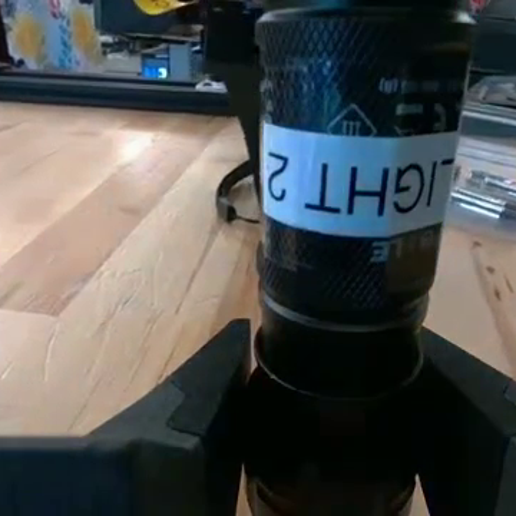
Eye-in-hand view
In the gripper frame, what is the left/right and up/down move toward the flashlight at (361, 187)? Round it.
Right 0 cm, then up 4 cm
